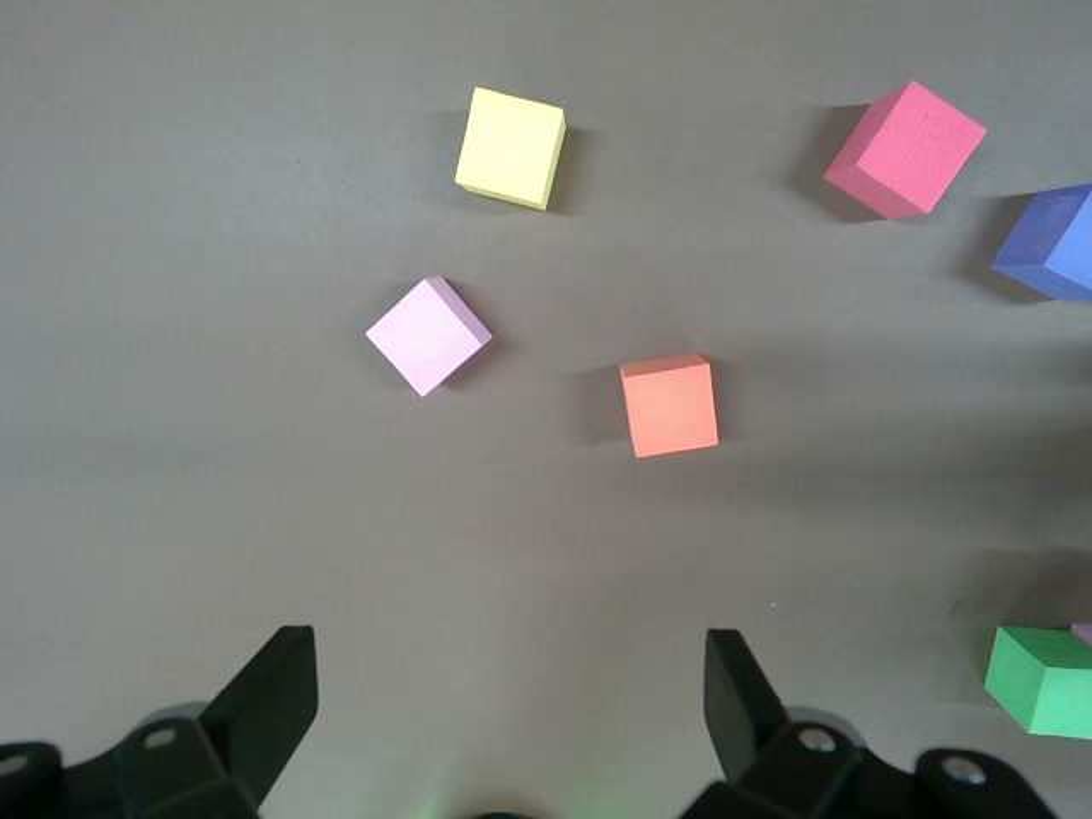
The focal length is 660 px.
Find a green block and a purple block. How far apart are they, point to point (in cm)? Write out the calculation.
Green block: at (1041, 666), depth ≈ 51.4 cm
Purple block: at (430, 331), depth ≈ 47.2 cm
Gap across the image ≈ 53.5 cm
Depth gap = 51.4 - 47.2 = 4.2 cm
Straight-line distance = sqrt(gap across the image^2 + depth gap^2) = sqrt(53.5^2 + 4.2^2) = 53.7 cm
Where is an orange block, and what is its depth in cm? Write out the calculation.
Pixel: (669, 391)
Edge pixels: (628, 410), (712, 397)
Size in pixels = sqrt((712 - 628)^2 + (410 - 397)^2) = 85 px
True size ≈ 6.0 cm
Depth = focal length * true size / size in pixels = 660 * 6.0 / 85 = 46.6 cm
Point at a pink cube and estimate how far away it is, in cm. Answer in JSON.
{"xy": [911, 140], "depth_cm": 42.6}
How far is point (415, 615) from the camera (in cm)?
59.0
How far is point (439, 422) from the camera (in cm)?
54.8
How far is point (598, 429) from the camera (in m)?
0.543
